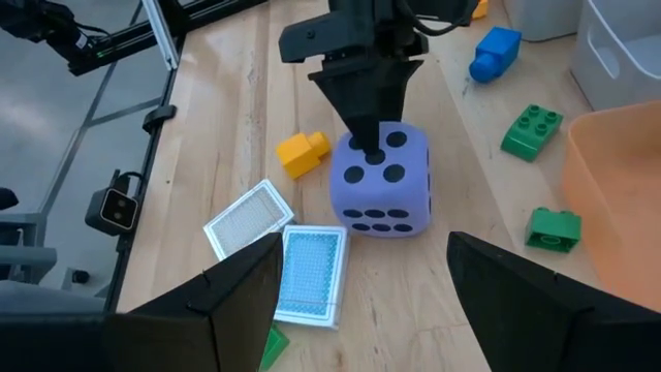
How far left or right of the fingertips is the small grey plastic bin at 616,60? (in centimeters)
21.2 cm to the right
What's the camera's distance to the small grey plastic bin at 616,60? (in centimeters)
approximately 25.8 cm
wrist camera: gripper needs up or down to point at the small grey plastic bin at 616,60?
up
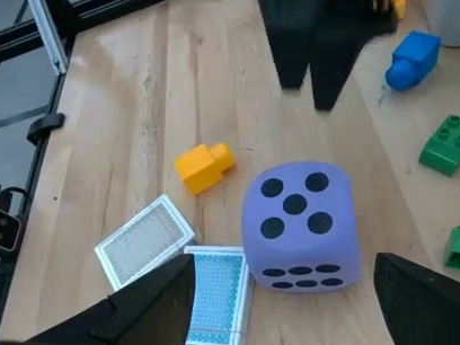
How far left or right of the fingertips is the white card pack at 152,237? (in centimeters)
10.3 cm to the left
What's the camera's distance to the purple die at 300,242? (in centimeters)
approximately 23.9 cm
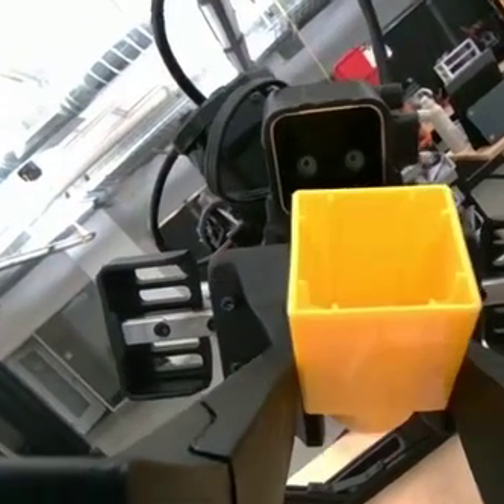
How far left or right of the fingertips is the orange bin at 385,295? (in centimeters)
0.3 cm to the right
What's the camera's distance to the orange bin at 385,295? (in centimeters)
approximately 11.1 cm
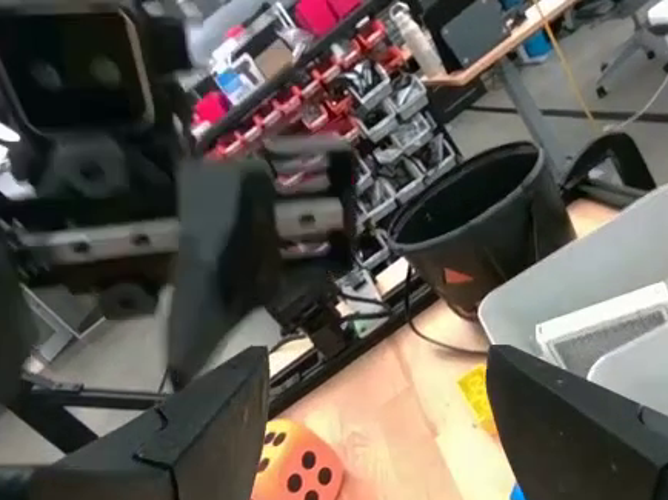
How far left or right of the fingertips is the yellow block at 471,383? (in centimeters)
12.1 cm to the right
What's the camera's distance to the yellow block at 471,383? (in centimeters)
approximately 45.6 cm
